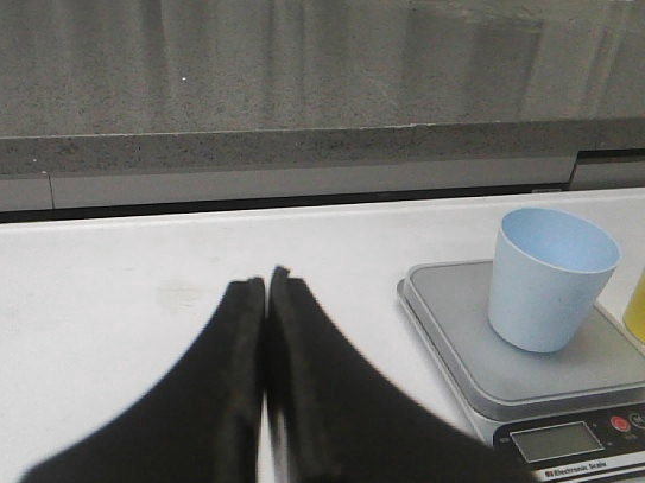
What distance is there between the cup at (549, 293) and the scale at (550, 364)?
roughly 6.0 centimeters
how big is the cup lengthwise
roughly 10.1 centimeters
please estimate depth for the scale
roughly 40.7 centimeters
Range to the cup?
roughly 38.3 centimeters
